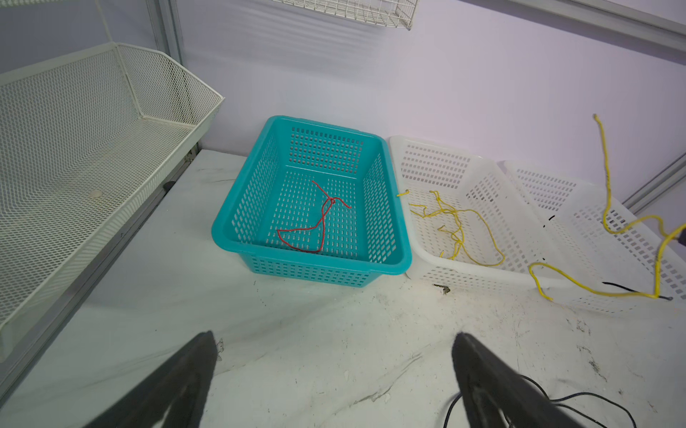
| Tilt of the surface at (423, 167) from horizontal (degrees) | 78 deg |
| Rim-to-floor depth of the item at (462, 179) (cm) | 9.7 cm |
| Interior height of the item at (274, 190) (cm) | 10.2 cm |
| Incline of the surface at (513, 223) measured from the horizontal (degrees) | 76 deg |
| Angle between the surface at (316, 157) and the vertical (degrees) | 13 deg |
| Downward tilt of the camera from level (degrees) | 43 deg |
